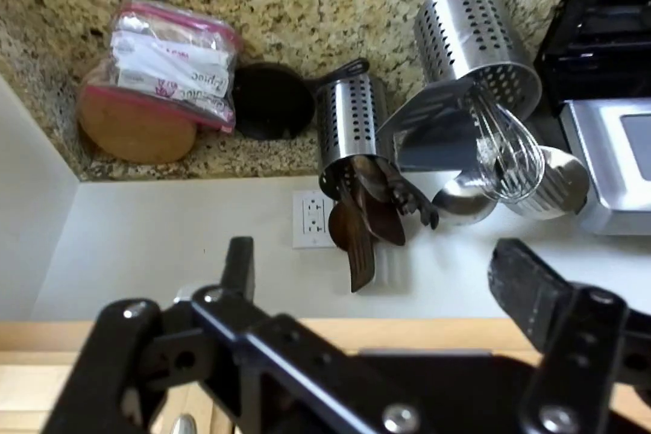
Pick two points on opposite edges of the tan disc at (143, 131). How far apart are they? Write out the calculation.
Real size ≈ 18.3 cm
Edge pixels: (80, 93), (184, 156)
Apparent size = sqrt((184 - 80)^2 + (156 - 93)^2) = 122 px
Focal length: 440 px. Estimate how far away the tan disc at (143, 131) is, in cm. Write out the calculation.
Distance from the camera = focal length * real size / apparent size = 440 * 18.3 / 122 = 66.0 cm
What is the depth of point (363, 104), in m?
0.659
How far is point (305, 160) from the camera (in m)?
0.759
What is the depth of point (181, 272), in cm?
67.8
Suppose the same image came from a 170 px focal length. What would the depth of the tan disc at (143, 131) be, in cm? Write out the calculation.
Distance from the camera = focal length * real size / apparent size = 170 * 18.3 / 122 = 25.5 cm
